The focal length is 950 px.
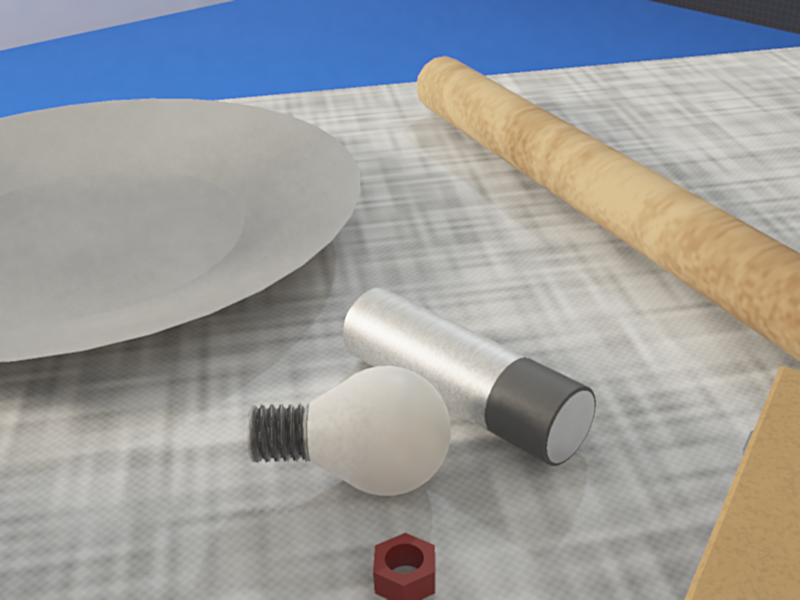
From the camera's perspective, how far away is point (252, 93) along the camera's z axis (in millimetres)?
2996

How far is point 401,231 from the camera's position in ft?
1.116

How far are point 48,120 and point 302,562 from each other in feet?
0.879

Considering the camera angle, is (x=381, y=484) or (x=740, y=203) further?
(x=740, y=203)

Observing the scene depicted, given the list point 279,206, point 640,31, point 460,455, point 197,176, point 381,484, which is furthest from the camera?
point 640,31

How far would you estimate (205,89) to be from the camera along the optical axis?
3047 millimetres

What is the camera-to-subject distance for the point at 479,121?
38.4cm

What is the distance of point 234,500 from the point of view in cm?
22.6

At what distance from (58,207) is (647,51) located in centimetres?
310.4

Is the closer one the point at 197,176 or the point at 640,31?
the point at 197,176

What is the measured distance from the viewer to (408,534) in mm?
205

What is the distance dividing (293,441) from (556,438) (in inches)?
2.42

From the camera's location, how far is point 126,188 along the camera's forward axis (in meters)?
0.371

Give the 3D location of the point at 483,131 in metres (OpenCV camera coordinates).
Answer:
(0.033, -0.068, 0.382)

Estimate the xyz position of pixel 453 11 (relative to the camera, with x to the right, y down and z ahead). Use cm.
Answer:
(20.9, -112.8, 372.4)

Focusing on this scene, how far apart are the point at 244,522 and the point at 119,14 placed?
385.4 centimetres

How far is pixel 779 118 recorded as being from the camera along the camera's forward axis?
1.369 ft
